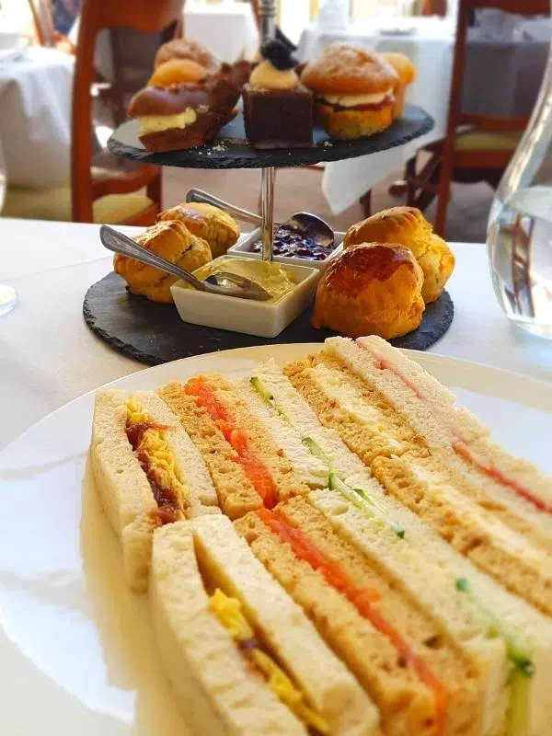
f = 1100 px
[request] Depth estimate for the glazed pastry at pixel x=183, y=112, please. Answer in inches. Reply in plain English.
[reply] It's roughly 29.3 in from the lens.
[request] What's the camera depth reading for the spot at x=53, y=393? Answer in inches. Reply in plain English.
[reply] Approximately 26.8 in.
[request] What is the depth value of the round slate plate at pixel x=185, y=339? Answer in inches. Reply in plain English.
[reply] 28.9 in, roughly.
